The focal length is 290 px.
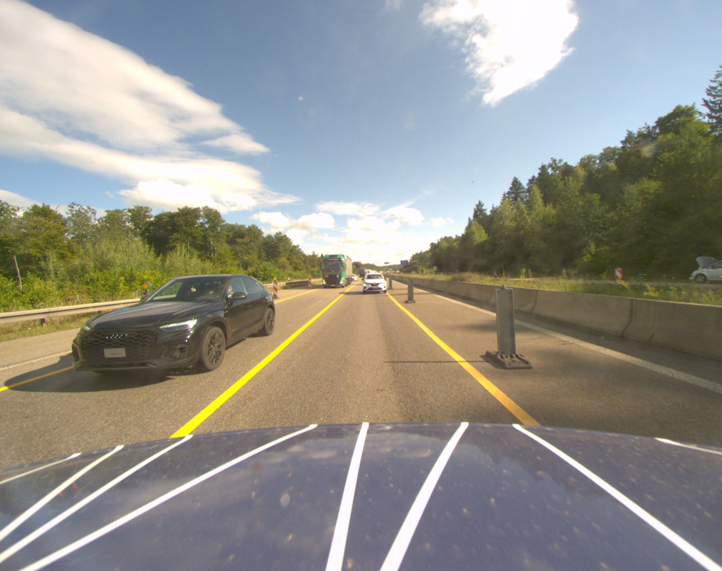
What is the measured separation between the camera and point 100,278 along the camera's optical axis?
90.6ft

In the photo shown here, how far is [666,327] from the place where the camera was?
17.6ft

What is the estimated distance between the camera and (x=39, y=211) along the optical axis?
49.6 m

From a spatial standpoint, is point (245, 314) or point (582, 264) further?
point (582, 264)

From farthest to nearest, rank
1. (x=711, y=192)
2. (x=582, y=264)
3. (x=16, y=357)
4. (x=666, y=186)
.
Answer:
(x=582, y=264) > (x=666, y=186) > (x=711, y=192) > (x=16, y=357)

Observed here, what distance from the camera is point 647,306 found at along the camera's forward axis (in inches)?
244

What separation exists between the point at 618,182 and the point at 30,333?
85.9 meters

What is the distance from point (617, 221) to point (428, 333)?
37.6 m

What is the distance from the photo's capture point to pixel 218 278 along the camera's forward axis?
3681 centimetres

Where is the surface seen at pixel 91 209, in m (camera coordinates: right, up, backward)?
(-47.81, 13.48, -52.56)

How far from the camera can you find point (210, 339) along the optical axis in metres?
4.95

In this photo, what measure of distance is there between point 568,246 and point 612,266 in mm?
7674

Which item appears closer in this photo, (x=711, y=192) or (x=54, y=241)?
(x=711, y=192)

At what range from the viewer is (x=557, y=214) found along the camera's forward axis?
1625 inches

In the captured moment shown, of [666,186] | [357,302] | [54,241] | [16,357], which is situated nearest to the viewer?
[16,357]

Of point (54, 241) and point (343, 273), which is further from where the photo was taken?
point (54, 241)

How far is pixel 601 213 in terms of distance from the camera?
39409 millimetres

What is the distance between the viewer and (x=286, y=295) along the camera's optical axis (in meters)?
23.7

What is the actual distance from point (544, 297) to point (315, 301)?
40.9ft

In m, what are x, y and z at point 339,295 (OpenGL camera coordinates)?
(-1.63, -0.75, -22.63)

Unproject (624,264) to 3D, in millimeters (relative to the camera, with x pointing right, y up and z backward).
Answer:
(29125, 2379, -31800)

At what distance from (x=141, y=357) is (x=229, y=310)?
1.71m

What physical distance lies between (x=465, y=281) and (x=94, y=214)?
65.6 m
